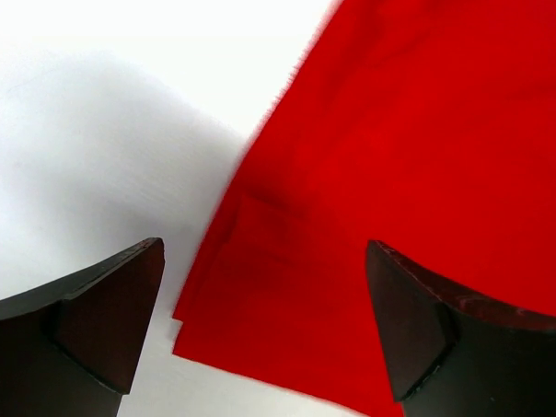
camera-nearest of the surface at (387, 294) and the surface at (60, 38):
The surface at (387, 294).
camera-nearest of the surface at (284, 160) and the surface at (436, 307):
The surface at (436, 307).
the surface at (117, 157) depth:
22.3 centimeters.
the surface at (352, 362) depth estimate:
27.2 centimeters.
